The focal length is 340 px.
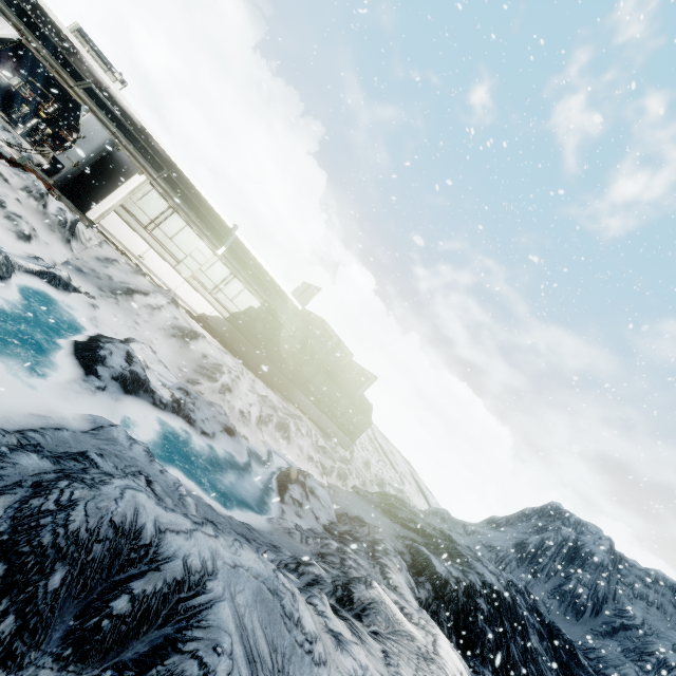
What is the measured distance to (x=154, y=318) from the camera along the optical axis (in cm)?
1113

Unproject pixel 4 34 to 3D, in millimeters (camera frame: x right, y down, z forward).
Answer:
(-10137, -9237, 10281)

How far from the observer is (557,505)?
32.0m

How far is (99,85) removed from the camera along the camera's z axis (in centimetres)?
1375

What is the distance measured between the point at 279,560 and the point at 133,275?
11.1 m

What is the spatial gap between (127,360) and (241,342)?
9.70m

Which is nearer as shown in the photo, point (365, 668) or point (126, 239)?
point (365, 668)

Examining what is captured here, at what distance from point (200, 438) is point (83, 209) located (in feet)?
35.3

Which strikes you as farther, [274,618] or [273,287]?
[273,287]

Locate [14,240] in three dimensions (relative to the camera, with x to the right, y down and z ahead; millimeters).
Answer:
(-7872, -2376, 8219)

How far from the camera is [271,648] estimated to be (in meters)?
2.27

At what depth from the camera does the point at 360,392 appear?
2195 cm

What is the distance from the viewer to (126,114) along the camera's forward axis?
14.4m

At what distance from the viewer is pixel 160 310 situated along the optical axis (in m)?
11.6

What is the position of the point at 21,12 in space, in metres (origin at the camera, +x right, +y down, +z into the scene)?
(-13.26, -13.66, 14.16)

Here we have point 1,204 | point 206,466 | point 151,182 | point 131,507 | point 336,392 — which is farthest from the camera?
point 336,392

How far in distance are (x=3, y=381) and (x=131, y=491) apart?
400 centimetres

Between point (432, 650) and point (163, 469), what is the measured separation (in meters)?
4.42

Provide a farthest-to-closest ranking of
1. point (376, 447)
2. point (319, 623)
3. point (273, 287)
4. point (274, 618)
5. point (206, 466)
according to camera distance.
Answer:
point (376, 447) → point (273, 287) → point (206, 466) → point (319, 623) → point (274, 618)

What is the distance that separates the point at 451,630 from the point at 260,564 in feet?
30.3

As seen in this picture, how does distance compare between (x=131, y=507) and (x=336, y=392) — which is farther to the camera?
(x=336, y=392)

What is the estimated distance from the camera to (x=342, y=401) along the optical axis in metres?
21.0

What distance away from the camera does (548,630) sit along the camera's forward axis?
1692cm
